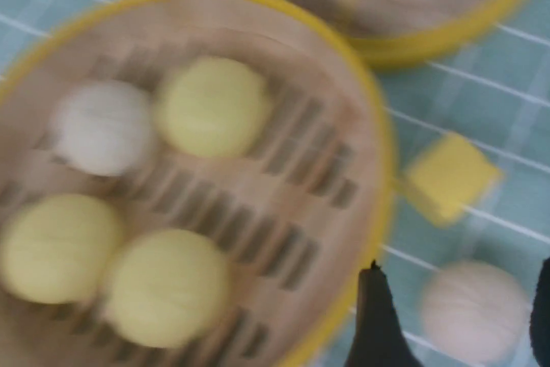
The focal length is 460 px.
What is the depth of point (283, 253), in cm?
24.9
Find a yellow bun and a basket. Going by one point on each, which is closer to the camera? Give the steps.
Yellow bun: at (168, 291), depth ≈ 20.9 cm
Basket: at (290, 204), depth ≈ 25.5 cm
Depths: 20.9 < 25.5
Closer to the camera: yellow bun
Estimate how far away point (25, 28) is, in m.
0.376
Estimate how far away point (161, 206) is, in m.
0.258
